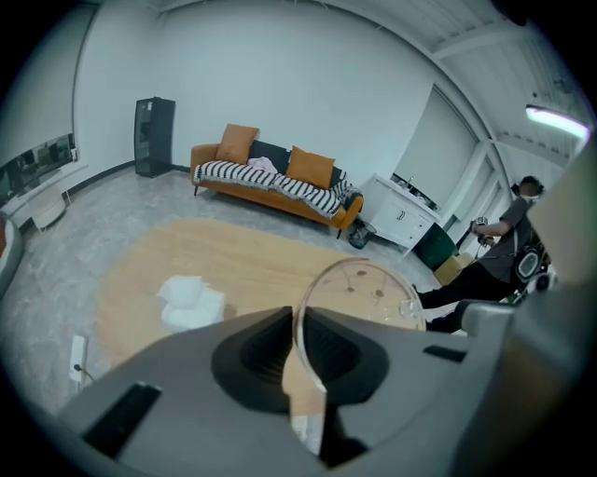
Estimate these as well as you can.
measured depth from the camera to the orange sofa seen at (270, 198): 1.25 meters
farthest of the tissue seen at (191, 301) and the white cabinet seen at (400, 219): The white cabinet
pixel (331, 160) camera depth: 1.50 meters
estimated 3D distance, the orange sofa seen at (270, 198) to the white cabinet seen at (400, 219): 1.56 meters
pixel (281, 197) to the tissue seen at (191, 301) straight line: 1.14 meters
